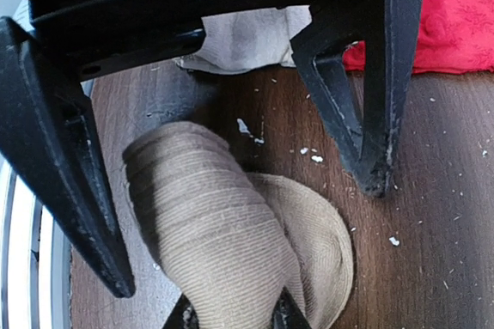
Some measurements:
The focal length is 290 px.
Measured at the fingertips, my distance to the light tan-brown ribbed fabric sock at pixel (234, 237) is 3.6 cm.
In its own frame, the gripper should go toward the red sock at pixel (460, 39) by 13.0 cm right and 9.2 cm up.
Looking down the gripper's axis, the fingertips are behind the red sock at pixel (460, 39) by 7.5 cm.
